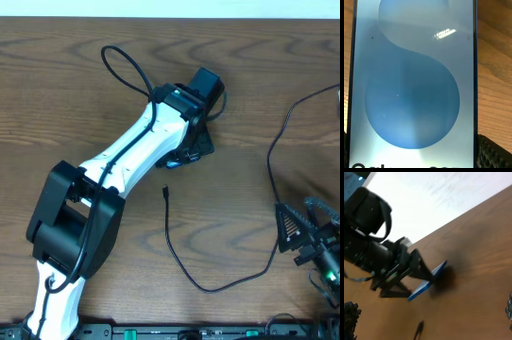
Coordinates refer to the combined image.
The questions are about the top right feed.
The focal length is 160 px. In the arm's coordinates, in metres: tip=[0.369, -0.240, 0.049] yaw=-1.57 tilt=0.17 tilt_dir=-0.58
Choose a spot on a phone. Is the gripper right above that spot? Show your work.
Phone: pixel (412, 89)
Going straight down, the gripper lands at: (410, 145)
Error right in the image ≈ 0.002 m
Error up in the image ≈ 0.035 m
Image right, in the arm's axes = (cos(yaw), sin(yaw)) = (cos(-1.57), sin(-1.57)) = (0.001, -1.000)
Image up, in the arm's axes = (-sin(yaw), cos(yaw)) = (1.000, 0.001)
Move = error right * image right + error up * image up = 0.002 * (0.001, -1.000) + 0.035 * (1.000, 0.001) = (0.035, -0.002) m
Goal = tip + move = (0.369, -0.240) + (0.035, -0.002) = (0.404, -0.242) m
Length of the move = sqrt(0.035^2 + (-0.002)^2) = 0.035 m
Lined up (within 0.02 m)? 0.035 >= 0.02, so no
